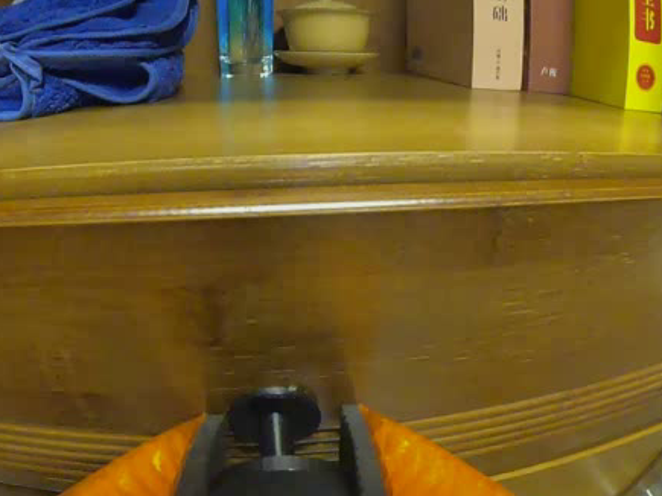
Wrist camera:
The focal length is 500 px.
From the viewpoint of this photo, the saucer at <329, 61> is 0.39 m away.
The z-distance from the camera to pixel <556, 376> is 0.16 m.
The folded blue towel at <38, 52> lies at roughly 0.19 m from the camera.
